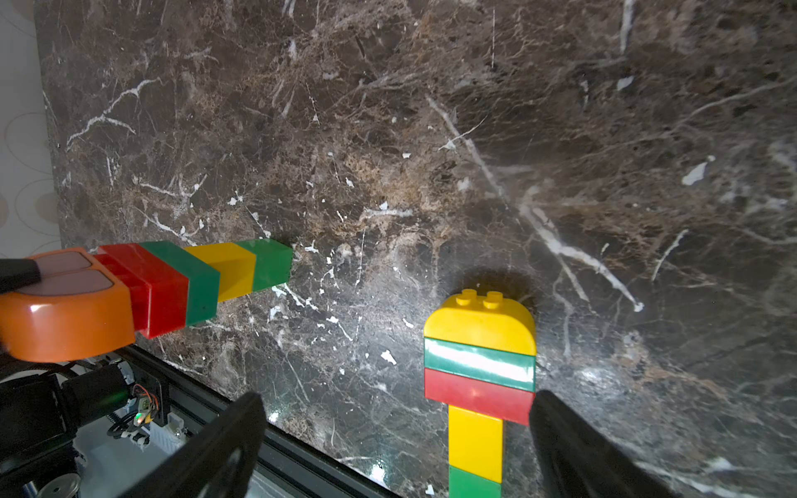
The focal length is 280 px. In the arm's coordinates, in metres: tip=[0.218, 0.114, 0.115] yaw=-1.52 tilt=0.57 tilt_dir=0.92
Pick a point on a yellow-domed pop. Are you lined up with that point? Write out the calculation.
Yellow-domed pop: at (479, 371)
Spot straight below the gripper: (457, 326)
Error right in the image ~ 0.014 m
Error up in the image ~ -0.023 m
Image right, in the arm's axes = (cos(yaw), sin(yaw)) = (cos(-1.52), sin(-1.52)) = (0.051, -0.999)
Image up, in the arm's axes = (-sin(yaw), cos(yaw)) = (0.999, 0.051)
Move = error right * image right + error up * image up = 0.014 * (0.051, -0.999) + (-0.023) * (0.999, 0.051) = (-0.022, -0.015) m
New position = tip + move = (0.218, 0.114) + (-0.022, -0.015) = (0.196, 0.099) m
Distance to move = sqrt((-0.022)**2 + (-0.015)**2) = 0.027 m
Lined up (within 0.02 m)? 0.027 >= 0.02, so no
